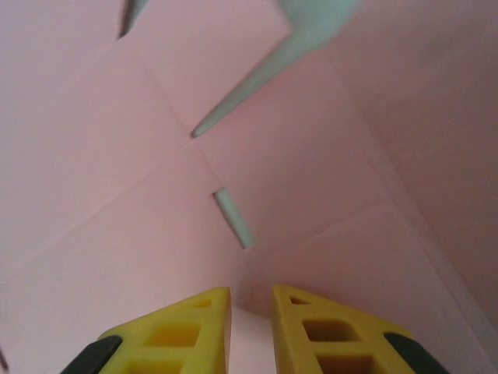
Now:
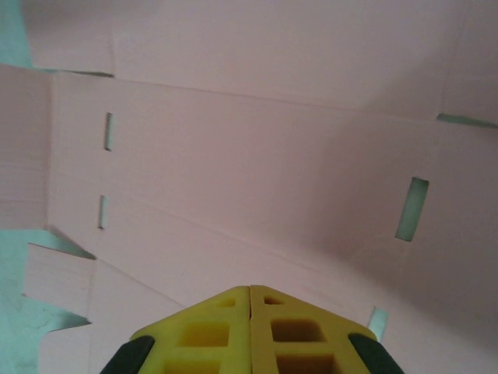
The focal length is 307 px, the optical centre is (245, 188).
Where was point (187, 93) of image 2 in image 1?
out of view
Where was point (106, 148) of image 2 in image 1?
out of view
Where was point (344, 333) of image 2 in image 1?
on the gripper
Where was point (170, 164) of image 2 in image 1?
out of view
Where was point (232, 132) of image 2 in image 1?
out of view
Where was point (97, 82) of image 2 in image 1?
out of view
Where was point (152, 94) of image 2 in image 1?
out of view
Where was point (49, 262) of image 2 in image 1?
out of view
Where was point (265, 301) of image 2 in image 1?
on the gripper
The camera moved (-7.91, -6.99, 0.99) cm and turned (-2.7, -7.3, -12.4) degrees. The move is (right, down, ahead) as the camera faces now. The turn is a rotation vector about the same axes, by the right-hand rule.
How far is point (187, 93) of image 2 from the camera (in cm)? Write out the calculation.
In image 1: out of view, so can't triangulate
Estimated depth ≈ 13.8 cm
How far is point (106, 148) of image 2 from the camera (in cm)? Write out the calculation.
In image 1: out of view, so can't triangulate
Estimated depth ≈ 16.8 cm
